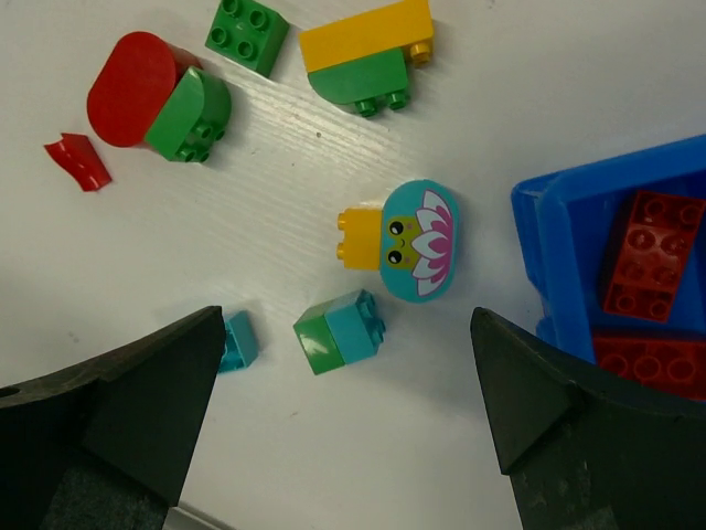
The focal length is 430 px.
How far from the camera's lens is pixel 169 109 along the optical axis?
8.84 inches

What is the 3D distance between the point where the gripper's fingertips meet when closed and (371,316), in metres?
0.10

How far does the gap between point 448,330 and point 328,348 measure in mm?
74

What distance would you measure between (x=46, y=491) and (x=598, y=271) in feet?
0.81

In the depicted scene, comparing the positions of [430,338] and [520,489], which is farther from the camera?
[430,338]

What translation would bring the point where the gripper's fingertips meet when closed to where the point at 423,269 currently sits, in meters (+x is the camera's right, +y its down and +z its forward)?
(0.037, -0.015, 0.074)

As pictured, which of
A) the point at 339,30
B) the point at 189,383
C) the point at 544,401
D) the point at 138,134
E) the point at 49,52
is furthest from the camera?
the point at 49,52

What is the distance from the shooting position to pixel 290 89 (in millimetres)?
245

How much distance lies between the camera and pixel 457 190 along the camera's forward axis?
243 millimetres

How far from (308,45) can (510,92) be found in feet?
0.35

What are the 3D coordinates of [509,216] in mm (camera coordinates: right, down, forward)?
(82, -25, 242)

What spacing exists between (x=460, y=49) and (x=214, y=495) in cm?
33.4

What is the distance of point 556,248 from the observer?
0.16 metres

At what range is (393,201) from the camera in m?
0.22

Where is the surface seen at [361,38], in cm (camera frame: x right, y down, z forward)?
(-0.1, -10.6, 20.5)

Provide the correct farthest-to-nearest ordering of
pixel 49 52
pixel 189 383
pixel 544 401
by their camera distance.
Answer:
pixel 49 52 → pixel 189 383 → pixel 544 401

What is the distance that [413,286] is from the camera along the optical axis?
226 millimetres

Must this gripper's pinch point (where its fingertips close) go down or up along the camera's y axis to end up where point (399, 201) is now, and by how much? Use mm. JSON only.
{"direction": "up", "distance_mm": 49}

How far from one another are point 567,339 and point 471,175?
0.11 m

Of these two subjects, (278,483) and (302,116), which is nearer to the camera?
(302,116)

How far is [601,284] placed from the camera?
0.755ft

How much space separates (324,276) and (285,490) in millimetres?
158

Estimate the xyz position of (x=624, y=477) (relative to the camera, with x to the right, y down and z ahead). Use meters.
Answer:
(0.039, 0.032, 0.063)

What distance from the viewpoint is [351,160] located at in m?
0.25

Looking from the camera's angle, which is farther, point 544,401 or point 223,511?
point 223,511

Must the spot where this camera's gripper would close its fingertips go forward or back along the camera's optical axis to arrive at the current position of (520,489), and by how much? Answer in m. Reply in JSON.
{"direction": "back", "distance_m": 0.045}

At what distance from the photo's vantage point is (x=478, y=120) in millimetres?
234
